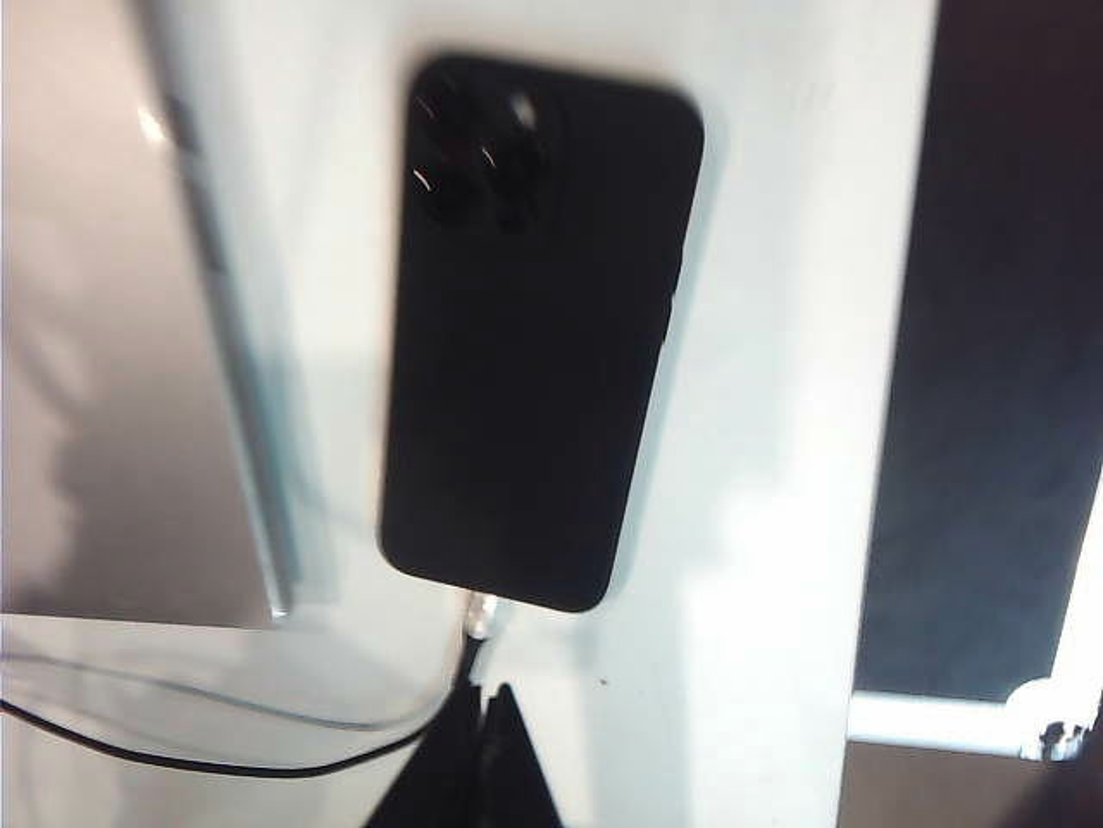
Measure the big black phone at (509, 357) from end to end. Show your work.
Physical size ≈ 16.4 cm
Opposite edges: (466, 587), (564, 72)
Size in the image = √((564 − 466)² + (587 − 72)²) = 524 px
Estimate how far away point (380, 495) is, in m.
0.264
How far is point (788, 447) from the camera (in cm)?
23.7
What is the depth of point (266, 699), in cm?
31.4
